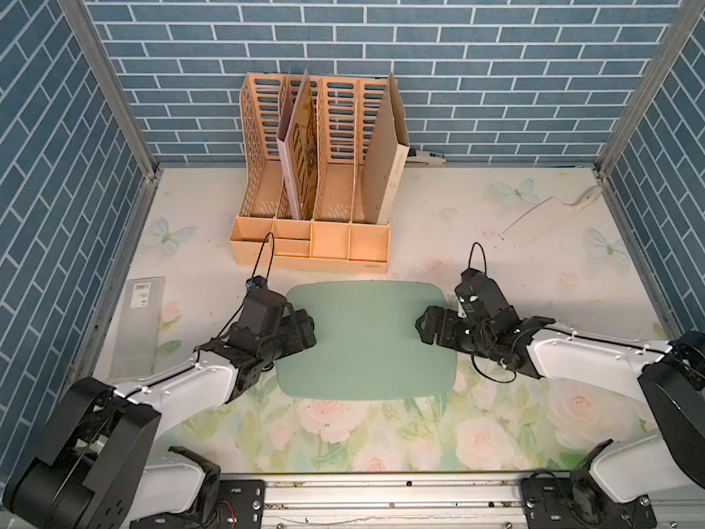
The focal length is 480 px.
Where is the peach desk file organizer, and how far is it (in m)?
(318, 176), 1.062 m
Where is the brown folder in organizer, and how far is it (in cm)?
(299, 172), 95.9 cm
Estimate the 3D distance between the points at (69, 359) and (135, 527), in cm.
36.4
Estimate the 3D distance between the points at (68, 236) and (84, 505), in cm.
64.3
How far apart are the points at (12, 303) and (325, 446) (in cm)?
56.4
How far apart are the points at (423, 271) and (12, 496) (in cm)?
77.4
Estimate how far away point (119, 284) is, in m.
1.029
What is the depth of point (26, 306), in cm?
80.3
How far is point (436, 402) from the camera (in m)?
0.859
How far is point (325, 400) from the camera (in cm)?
85.6
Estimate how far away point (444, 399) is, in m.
0.866
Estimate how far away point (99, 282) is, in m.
1.051
